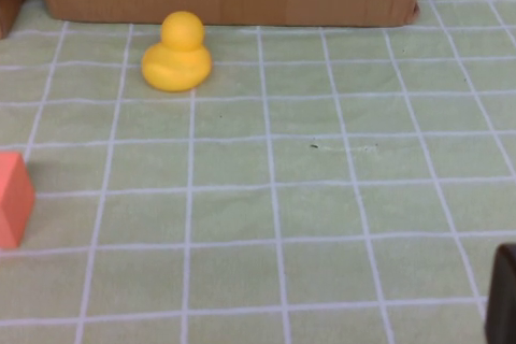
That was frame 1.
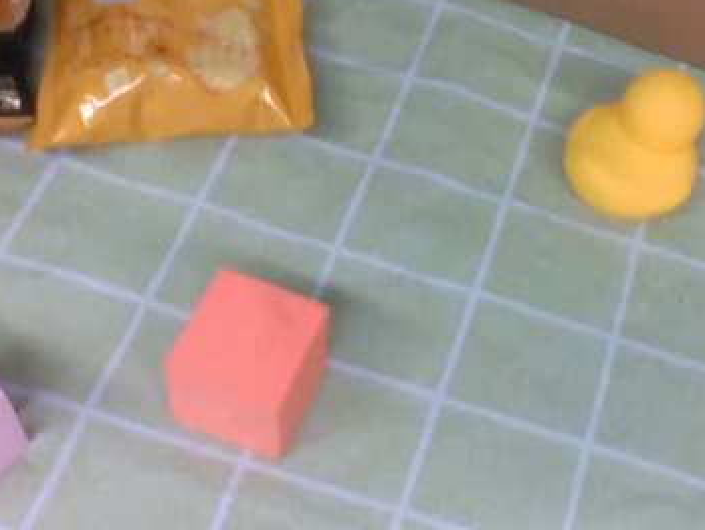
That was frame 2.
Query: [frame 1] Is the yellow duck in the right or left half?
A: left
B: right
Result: A
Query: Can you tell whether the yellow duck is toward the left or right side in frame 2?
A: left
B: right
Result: B
